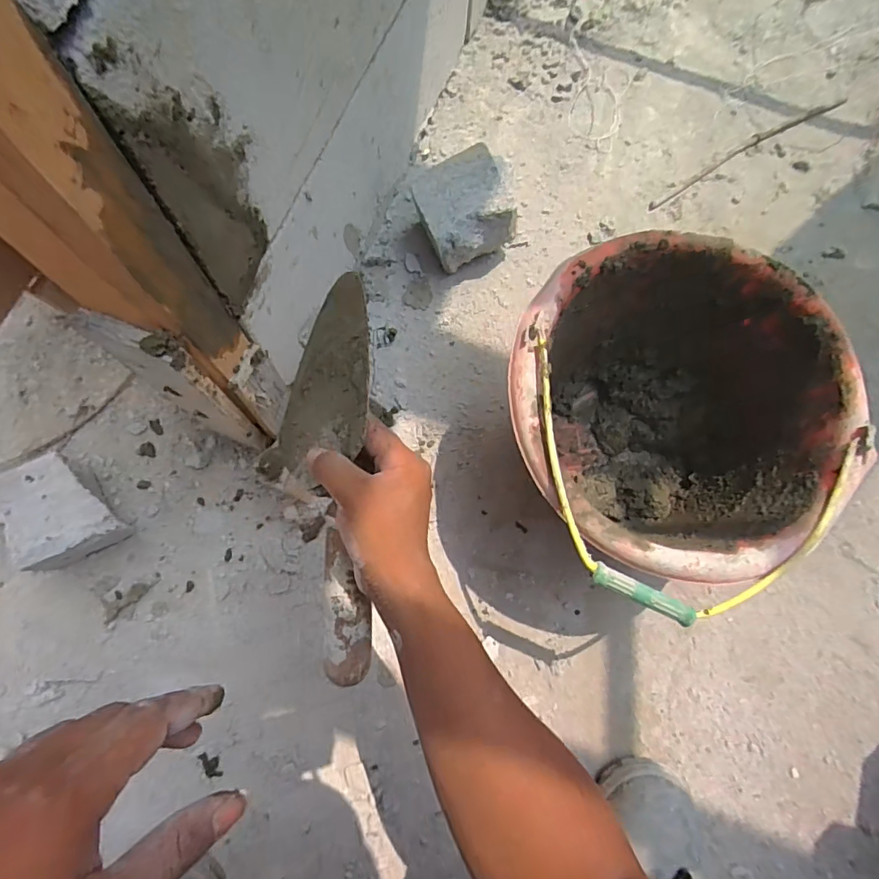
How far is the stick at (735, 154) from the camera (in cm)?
73.2
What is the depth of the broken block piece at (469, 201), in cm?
61.3
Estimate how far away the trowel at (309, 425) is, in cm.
36.9
